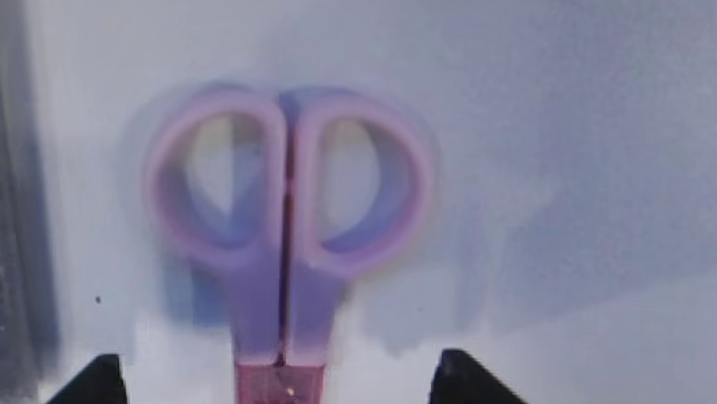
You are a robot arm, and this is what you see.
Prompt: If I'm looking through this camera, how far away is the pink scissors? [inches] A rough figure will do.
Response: 5

